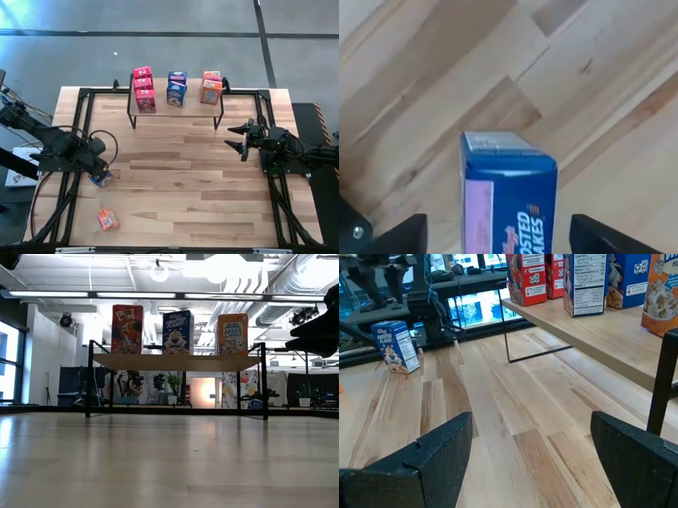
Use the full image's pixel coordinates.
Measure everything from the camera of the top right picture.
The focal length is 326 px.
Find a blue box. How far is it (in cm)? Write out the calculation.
Position in the image: (509, 220)
Edge pixels: (462, 218), (554, 216)
Span in the image = √((554 - 462)² + (218 - 216)²) = 92 px
Physical span ≈ 4.2 cm
Depth = focal length × physical span / span in the image = 326 × 4.2 / 92 = 14.9 cm
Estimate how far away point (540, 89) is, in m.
0.256
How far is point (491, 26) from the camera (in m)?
0.243
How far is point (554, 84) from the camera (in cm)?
25.5
